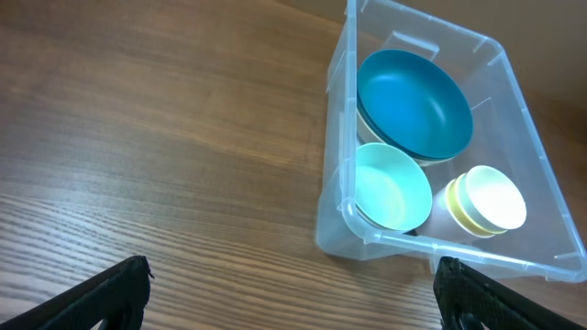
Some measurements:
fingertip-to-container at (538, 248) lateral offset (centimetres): right by 28.6
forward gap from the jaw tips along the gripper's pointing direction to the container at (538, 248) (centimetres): 19.6
